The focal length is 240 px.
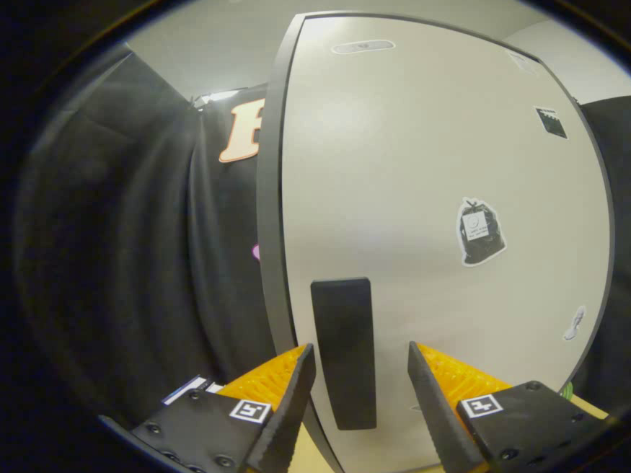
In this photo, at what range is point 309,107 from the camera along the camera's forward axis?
15.4cm

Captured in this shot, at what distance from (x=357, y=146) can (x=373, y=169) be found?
2.2 centimetres

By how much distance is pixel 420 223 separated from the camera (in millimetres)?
142

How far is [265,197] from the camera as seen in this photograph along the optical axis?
0.158m

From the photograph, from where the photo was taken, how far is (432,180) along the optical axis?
0.464ft

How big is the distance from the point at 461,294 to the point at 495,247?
4.8 centimetres

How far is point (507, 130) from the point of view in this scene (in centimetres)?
13.2

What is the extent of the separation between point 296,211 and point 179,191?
0.852m

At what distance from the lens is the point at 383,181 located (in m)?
0.146

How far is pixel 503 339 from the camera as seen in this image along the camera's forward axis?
130mm

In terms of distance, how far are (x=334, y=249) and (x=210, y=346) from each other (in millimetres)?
915

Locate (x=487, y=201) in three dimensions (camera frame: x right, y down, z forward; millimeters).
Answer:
(121, -32, 136)

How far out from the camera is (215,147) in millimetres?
831

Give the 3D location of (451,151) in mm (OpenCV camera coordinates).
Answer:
(94, -73, 140)

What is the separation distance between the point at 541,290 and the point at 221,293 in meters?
0.860

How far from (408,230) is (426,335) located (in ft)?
0.288

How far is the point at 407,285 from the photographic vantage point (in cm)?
14.3

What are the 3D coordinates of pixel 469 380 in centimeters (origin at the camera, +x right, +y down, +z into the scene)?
(6.6, 7.5, 7.0)
